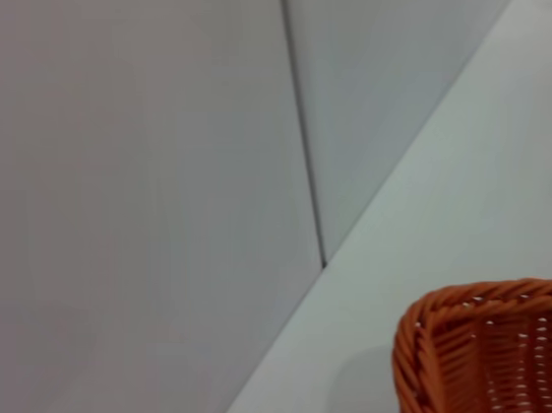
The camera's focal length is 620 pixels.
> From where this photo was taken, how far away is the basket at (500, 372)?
28.5 cm
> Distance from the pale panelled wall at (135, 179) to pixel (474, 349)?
16.6 cm
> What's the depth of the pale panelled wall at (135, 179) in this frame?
22.2 cm
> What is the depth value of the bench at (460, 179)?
42.7 cm
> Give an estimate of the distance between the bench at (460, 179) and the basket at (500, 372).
17.2 cm
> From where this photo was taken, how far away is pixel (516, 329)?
27.6 cm
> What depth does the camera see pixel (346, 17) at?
31.2 cm
